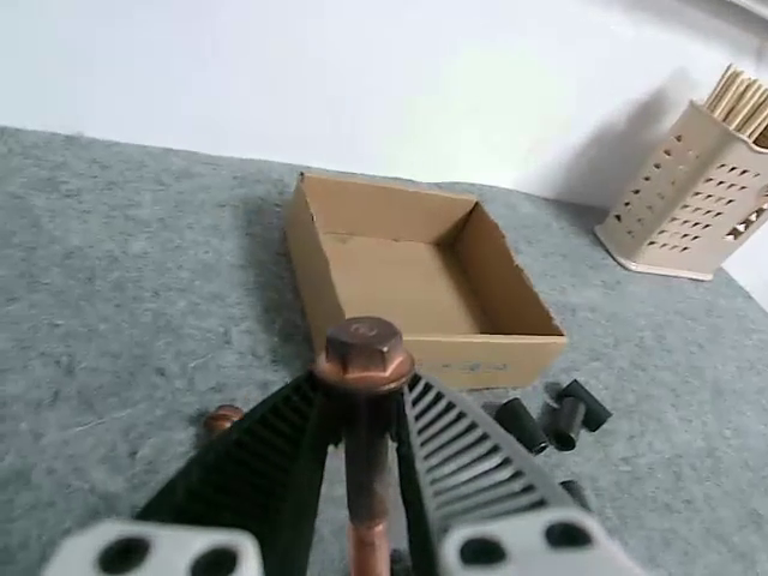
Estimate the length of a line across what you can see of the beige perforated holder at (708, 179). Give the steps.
Physical span ≈ 15.4 cm
Edge pixels: (645, 271), (745, 139)
Span in pixels = √((745 − 645)² + (271 − 139)²) = 166 px
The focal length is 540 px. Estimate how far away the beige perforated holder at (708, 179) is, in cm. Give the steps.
Distance from the camera = focal length × physical span / span in pixels = 540 × 15.4 / 166 = 50.1 cm
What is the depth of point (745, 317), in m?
0.57
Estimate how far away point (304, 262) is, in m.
0.35
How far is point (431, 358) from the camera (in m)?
0.30
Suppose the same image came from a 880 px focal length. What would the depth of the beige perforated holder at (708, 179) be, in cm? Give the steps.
Distance from the camera = focal length × physical span / span in pixels = 880 × 15.4 / 166 = 81.6 cm
